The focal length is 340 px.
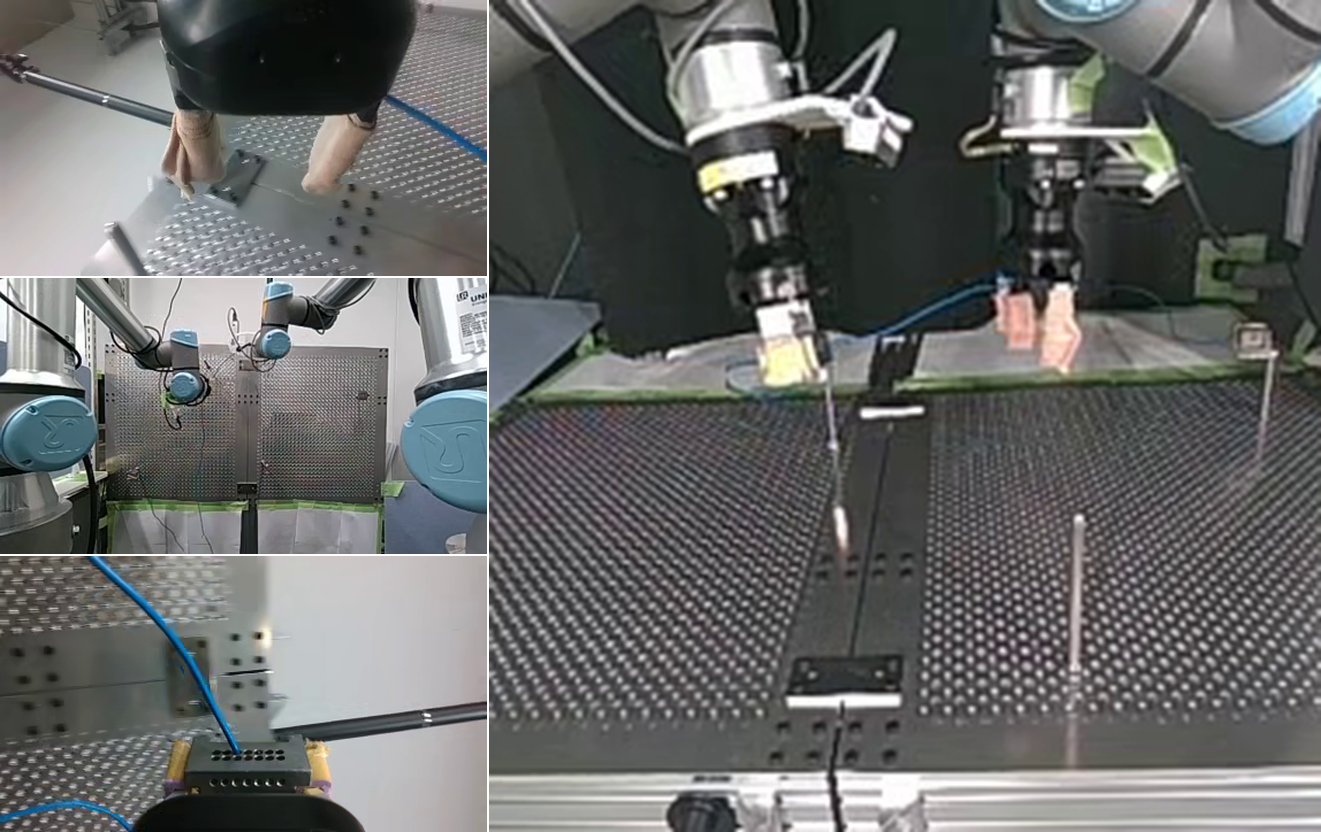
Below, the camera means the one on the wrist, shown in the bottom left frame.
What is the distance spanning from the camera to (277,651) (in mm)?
470

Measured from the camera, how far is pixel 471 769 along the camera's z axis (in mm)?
588

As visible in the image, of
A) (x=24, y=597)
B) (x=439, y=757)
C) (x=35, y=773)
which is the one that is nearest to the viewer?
(x=24, y=597)

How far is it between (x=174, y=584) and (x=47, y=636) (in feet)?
0.495

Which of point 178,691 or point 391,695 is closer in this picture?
point 178,691

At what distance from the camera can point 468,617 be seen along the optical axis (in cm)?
51.8

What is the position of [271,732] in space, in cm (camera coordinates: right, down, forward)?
(3.6, 3.9, 46.4)

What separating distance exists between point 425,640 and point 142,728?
16.61 inches

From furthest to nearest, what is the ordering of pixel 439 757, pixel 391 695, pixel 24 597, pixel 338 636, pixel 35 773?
1. pixel 439 757
2. pixel 391 695
3. pixel 338 636
4. pixel 35 773
5. pixel 24 597

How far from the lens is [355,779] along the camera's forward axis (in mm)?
549

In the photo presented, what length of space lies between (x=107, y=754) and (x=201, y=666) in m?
0.158

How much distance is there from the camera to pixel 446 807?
0.597 meters

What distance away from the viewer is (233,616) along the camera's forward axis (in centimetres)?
42.0

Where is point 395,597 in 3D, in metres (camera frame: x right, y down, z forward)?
(0.211, -0.150, 0.486)

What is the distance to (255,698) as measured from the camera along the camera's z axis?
0.447 metres

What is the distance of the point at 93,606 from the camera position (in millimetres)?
388

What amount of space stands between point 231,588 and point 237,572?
1.9 cm

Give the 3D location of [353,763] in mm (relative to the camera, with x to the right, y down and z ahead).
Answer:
(169, 93, 542)

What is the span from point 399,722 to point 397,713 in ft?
0.047

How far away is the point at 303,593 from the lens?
0.457 m

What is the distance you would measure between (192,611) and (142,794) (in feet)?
0.784

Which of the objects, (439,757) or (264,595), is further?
(439,757)

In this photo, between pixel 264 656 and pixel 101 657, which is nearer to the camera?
pixel 101 657
